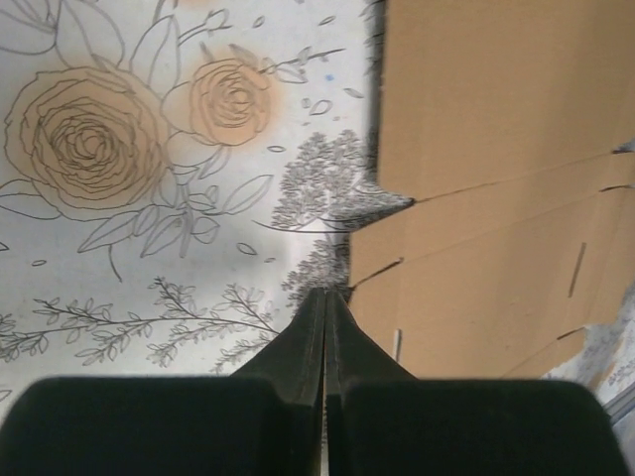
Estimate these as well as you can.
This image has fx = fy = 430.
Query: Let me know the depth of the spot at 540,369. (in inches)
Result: 14.0
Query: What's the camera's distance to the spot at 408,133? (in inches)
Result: 7.0
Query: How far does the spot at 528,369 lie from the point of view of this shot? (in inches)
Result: 13.4
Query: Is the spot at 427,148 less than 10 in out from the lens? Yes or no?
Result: Yes.
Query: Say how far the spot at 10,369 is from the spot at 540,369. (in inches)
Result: 14.6
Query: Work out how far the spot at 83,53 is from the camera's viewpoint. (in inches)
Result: 4.3
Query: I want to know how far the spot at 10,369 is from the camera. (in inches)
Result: 4.9
